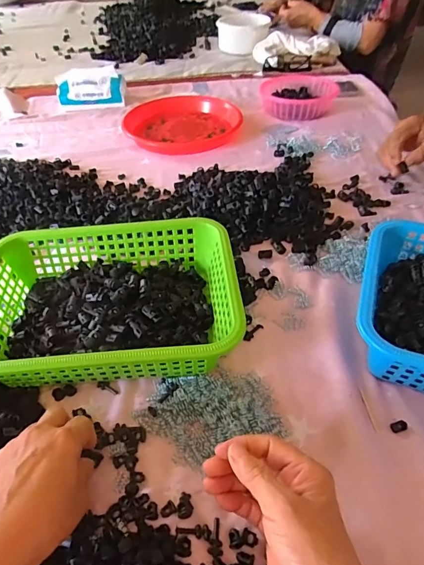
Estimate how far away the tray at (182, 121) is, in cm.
85.6
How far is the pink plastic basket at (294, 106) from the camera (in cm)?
90.5
